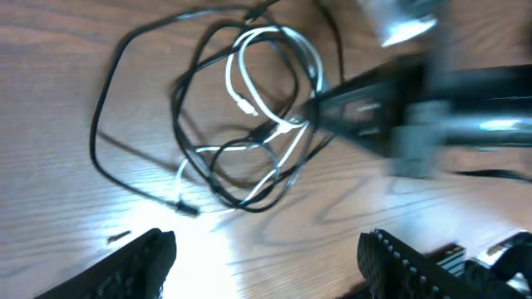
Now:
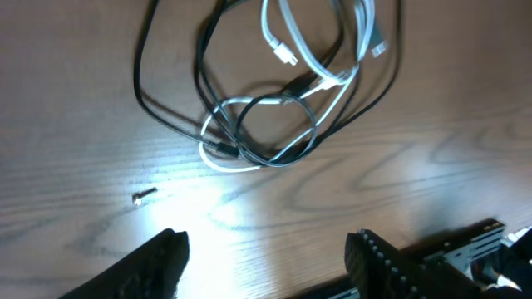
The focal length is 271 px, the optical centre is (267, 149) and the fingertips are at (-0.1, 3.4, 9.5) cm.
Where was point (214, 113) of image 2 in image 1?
[189, 157]
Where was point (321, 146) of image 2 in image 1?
[285, 184]
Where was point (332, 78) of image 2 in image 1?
[289, 124]
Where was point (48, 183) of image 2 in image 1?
[25, 232]
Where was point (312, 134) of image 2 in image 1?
[276, 175]
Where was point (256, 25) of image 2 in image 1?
[221, 83]
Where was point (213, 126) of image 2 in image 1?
[187, 171]
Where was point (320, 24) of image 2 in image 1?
[277, 80]
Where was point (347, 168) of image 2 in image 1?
[311, 203]
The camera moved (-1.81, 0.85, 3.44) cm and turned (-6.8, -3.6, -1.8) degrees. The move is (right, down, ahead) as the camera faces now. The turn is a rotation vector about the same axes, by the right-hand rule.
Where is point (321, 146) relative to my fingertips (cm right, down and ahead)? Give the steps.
Same point in image 1: (285, 184)
Lens distortion: small
With the camera's turn undone = (285, 184) rotated by (6.8, 3.6, 1.8) degrees = (301, 153)
Shift in x = 301 - 321 = -20 px
Pixels from centre = 301 - 267 = 34 px
Depth = (focal length * move right - pixels from centre * move ahead) / shift = (271 * (-1.81) - 34 * 3.44) / (-20) = (-490.51 - 116.96) / (-20) = -607.47 / (-20) = 30.4 cm
Right of the camera = (x - centre x) * depth / focal length = (321 - 267) * 30.4 / 271 = 6.1 cm
Down from the camera = (y - centre y) * depth / focal length = (146 - 149) * 30.4 / 271 = -0.3 cm
From the fingertips = (right, down, depth) - fingertips = (6.1, -0.3, 30.4) - (-0.1, 3.4, 9.5) = (6.2, -3.7, 20.9) cm
Would the fingertips close on that exact spot? no
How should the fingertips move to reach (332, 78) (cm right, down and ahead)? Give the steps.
Same point in image 1: (289, 124)
Lens distortion: small
With the camera's turn undone = (289, 124) rotated by (6.8, 3.6, 1.8) degrees = (308, 92)
Shift in x = 308 - 332 = -24 px
Pixels from centre = 308 - 267 = 41 px
Depth = (focal length * move right - pixels from centre * move ahead) / shift = (271 * (-1.81) - 41 * 3.44) / (-24) = (-490.51 - 141.04) / (-24) = -631.55 / (-24) = 26.3 cm
Right of the camera = (x - centre x) * depth / focal length = (332 - 267) * 26.3 / 271 = 6.3 cm
Down from the camera = (y - centre y) * depth / focal length = (78 - 149) * 26.3 / 271 = -6.9 cm
From the fingertips = (right, down, depth) - fingertips = (6.3, -6.9, 26.3) - (-0.1, 3.4, 9.5) = (6.4, -10.3, 16.8) cm
Would the fingertips close on that exact spot? no
